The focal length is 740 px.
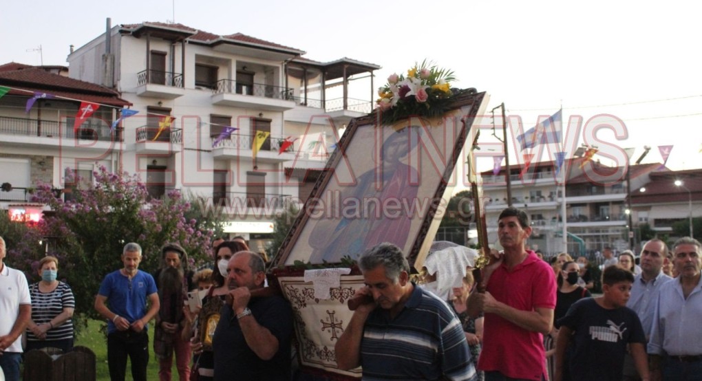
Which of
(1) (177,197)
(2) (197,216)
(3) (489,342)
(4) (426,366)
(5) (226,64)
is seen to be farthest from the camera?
(5) (226,64)

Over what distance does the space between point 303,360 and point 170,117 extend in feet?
90.6

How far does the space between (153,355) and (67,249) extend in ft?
7.66

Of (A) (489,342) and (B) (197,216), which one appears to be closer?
(A) (489,342)

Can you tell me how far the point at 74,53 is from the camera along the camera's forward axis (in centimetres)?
4038

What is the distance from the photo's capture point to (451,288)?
532cm

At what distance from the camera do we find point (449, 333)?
362cm

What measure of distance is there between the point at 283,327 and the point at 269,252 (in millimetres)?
30374

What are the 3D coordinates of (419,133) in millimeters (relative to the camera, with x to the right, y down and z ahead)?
(487, -408, 5246)

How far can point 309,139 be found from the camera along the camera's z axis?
42344mm

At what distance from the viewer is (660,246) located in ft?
22.0

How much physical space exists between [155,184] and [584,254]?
1107 inches

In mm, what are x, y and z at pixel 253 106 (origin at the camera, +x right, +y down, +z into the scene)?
(-5083, -4400, 38531)

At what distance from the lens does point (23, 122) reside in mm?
32812

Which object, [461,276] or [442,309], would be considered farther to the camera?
[461,276]

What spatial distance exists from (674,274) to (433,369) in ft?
16.1

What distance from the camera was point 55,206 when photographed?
1265cm

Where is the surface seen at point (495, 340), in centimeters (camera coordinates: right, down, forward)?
(89, 92, 452)

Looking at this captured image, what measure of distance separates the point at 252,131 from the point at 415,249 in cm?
3491

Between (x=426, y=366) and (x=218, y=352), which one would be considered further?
(x=218, y=352)

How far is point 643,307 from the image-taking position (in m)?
6.55

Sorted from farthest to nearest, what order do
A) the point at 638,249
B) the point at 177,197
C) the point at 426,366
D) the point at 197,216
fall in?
the point at 638,249
the point at 197,216
the point at 177,197
the point at 426,366

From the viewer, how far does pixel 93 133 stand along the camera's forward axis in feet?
111
